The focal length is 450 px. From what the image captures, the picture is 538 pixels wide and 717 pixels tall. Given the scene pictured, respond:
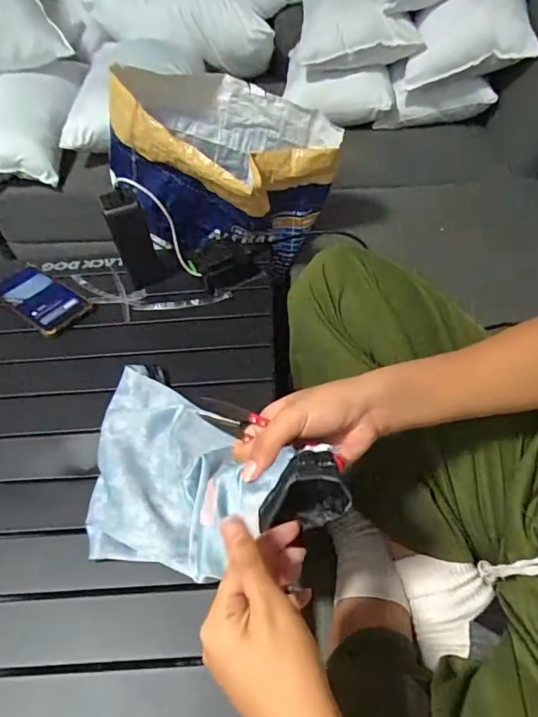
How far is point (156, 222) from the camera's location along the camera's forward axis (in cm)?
71.2

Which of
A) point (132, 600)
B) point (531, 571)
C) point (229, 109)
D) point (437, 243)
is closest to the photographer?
point (531, 571)

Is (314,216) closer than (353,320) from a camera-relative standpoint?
No

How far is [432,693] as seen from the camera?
342mm

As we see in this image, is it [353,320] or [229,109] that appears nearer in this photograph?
[353,320]

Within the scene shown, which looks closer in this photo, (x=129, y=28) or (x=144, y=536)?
(x=144, y=536)

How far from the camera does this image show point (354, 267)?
17.76 inches

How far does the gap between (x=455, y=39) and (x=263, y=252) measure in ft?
2.088

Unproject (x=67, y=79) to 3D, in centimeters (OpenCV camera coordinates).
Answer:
(-47.7, -66.1, 110.3)

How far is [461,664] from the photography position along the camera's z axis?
37.8cm

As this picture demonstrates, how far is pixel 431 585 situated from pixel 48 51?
1.281 meters

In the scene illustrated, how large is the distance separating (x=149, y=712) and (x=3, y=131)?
3.530ft

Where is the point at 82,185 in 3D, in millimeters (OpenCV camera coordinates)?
(-417, -389, 1039)

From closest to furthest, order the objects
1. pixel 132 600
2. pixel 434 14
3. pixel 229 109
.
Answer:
pixel 132 600
pixel 229 109
pixel 434 14

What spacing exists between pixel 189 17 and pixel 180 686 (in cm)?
135.8

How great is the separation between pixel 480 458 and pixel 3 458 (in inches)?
20.44

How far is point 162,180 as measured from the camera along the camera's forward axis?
2.238ft

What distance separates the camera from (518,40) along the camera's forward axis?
2.931 ft

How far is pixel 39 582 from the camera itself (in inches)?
16.81

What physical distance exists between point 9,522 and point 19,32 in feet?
3.465

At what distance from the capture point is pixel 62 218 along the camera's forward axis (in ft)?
3.541

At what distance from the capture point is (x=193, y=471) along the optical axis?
457 mm

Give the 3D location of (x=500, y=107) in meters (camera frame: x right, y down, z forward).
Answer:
(0.519, -0.561, 1.008)
